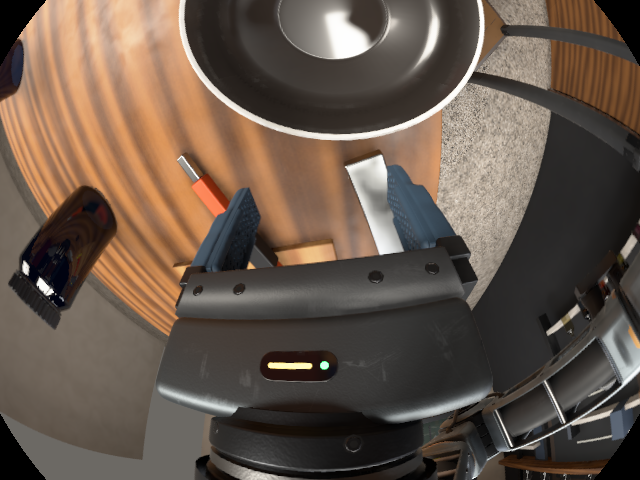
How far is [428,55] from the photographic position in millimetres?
100

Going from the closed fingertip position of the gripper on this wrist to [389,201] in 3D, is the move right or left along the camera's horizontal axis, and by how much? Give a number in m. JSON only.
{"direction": "right", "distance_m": 0.048}

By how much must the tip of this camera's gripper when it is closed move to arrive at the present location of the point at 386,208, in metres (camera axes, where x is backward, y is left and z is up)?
(-0.053, -0.065, -0.003)

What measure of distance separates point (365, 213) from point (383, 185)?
0.112ft

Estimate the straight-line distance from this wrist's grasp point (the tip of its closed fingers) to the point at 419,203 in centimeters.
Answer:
7.3

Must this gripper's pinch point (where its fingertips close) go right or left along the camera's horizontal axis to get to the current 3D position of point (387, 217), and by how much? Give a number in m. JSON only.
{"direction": "right", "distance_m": 0.068}

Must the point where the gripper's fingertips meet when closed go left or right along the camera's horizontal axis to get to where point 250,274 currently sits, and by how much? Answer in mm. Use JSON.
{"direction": "left", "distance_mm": 23}

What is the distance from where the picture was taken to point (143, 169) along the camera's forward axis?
0.17 metres

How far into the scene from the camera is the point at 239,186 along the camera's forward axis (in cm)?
19.9

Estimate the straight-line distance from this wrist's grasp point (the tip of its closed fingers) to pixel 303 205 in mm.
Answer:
68

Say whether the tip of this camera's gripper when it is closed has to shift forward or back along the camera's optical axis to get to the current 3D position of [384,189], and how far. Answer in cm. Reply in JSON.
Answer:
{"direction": "forward", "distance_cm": 3.9}

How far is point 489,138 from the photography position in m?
0.97

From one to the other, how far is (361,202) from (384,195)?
2.2cm

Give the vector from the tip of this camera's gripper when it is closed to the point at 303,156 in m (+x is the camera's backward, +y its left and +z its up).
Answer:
(-0.030, 0.014, 0.039)

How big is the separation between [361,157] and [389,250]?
116 millimetres

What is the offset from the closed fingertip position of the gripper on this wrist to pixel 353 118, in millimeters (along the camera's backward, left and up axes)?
(24, -22, 45)

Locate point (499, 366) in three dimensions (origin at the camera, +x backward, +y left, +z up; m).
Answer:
(-1.682, -2.147, -1.513)

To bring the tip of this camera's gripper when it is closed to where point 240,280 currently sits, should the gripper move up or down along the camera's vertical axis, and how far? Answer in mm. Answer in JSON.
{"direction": "down", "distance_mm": 47}

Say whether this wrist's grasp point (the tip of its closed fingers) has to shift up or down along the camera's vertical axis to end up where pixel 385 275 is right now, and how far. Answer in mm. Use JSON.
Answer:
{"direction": "down", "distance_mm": 44}

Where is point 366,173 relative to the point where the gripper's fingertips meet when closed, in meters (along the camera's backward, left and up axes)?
(-0.028, -0.040, 0.023)
